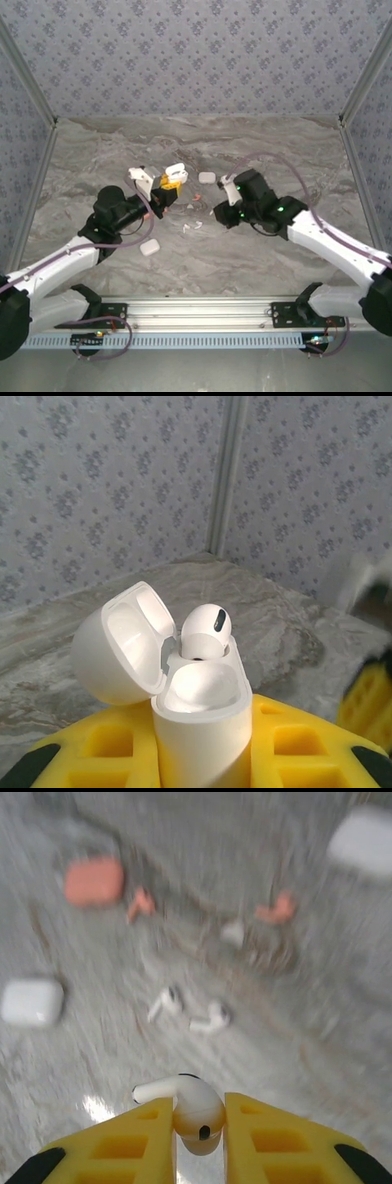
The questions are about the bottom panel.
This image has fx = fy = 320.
gripper opening for the white case at (31,1002) = 59 mm
distance from camera to the marble table at (359,1006) = 229 mm
closer to viewer the white case at (31,1002) vs the white earbud at (194,1109) = the white earbud
